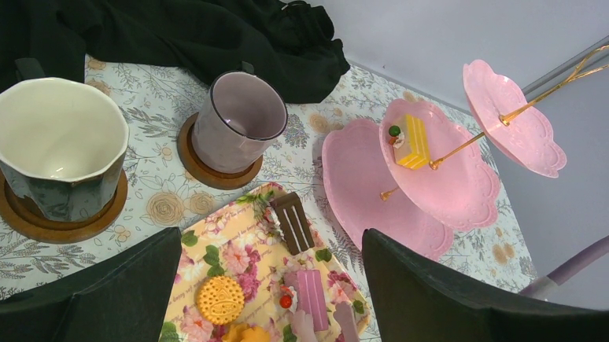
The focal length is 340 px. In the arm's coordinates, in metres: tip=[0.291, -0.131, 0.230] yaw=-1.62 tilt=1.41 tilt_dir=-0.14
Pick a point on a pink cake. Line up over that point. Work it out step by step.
Pink cake: at (310, 298)
Going straight down, the gripper lands at: (168, 312)
Offset right in the picture ≈ 0.142 m
Offset up in the picture ≈ 0.022 m
Picture right, in the arm's axes = (cos(yaw), sin(yaw)) = (cos(-1.62), sin(-1.62)) = (-0.049, -0.999)
Picture up, in the arm's axes = (-sin(yaw), cos(yaw)) = (0.999, -0.049)
Move = offset right * picture right + offset up * picture up = 0.142 * (-0.049, -0.999) + 0.022 * (0.999, -0.049) = (0.015, -0.143) m
Goal = tip + move = (0.291, -0.131) + (0.015, -0.143) = (0.306, -0.274) m
Length of the move = sqrt(0.015^2 + (-0.143)^2) = 0.144 m
Lined up before moving (within 0.02 m)? 0.144 >= 0.02, so no
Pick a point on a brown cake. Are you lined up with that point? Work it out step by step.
Brown cake: at (293, 222)
Going straight down, the gripper lands at: (168, 312)
Offset right in the picture ≈ 0.120 m
Offset up in the picture ≈ 0.104 m
Picture right, in the arm's axes = (cos(yaw), sin(yaw)) = (cos(-1.62), sin(-1.62)) = (-0.049, -0.999)
Picture up, in the arm's axes = (-sin(yaw), cos(yaw)) = (0.999, -0.049)
Move = offset right * picture right + offset up * picture up = 0.120 * (-0.049, -0.999) + 0.104 * (0.999, -0.049) = (0.098, -0.125) m
Goal = tip + move = (0.291, -0.131) + (0.098, -0.125) = (0.389, -0.256) m
Length of the move = sqrt(0.098^2 + (-0.125)^2) = 0.159 m
Lined up (within 0.02 m)? 0.159 >= 0.02, so no
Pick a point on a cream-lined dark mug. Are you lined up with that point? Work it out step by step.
Cream-lined dark mug: at (56, 148)
Going straight down, the gripper lands at: (168, 312)
Offset right in the picture ≈ -0.125 m
Offset up in the picture ≈ 0.120 m
Picture right, in the arm's axes = (cos(yaw), sin(yaw)) = (cos(-1.62), sin(-1.62)) = (-0.049, -0.999)
Picture up, in the arm's axes = (-sin(yaw), cos(yaw)) = (0.999, -0.049)
Move = offset right * picture right + offset up * picture up = -0.125 * (-0.049, -0.999) + 0.120 * (0.999, -0.049) = (0.126, 0.119) m
Goal = tip + move = (0.291, -0.131) + (0.126, 0.119) = (0.417, -0.012) m
Length of the move = sqrt(0.126^2 + 0.119^2) = 0.173 m
Lined up (within 0.02 m)? 0.173 >= 0.02, so no
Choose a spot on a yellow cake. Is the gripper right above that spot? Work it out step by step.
Yellow cake: at (412, 141)
Going straight down, the gripper lands at: (168, 312)
Offset right in the picture ≈ 0.237 m
Offset up in the picture ≈ 0.200 m
Picture right, in the arm's axes = (cos(yaw), sin(yaw)) = (cos(-1.62), sin(-1.62)) = (-0.049, -0.999)
Picture up, in the arm's axes = (-sin(yaw), cos(yaw)) = (0.999, -0.049)
Move = offset right * picture right + offset up * picture up = 0.237 * (-0.049, -0.999) + 0.200 * (0.999, -0.049) = (0.188, -0.247) m
Goal = tip + move = (0.291, -0.131) + (0.188, -0.247) = (0.479, -0.378) m
Length of the move = sqrt(0.188^2 + (-0.247)^2) = 0.310 m
Lined up (within 0.02 m)? 0.310 >= 0.02, so no
